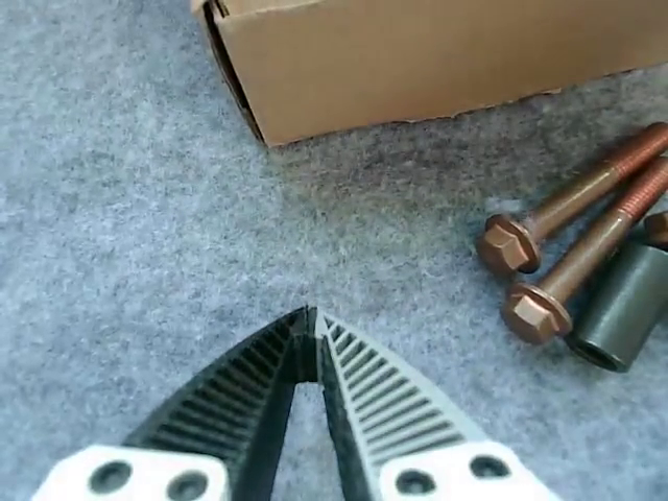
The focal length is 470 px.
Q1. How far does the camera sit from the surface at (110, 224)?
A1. Approx. 15.8 centimetres.

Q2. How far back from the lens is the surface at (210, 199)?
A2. Approx. 15.9 centimetres.

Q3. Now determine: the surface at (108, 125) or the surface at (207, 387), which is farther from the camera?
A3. The surface at (108, 125).

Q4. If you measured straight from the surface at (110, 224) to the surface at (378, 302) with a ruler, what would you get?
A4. Approx. 9.3 centimetres.

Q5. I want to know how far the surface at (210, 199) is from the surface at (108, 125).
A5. Approx. 4.9 centimetres.

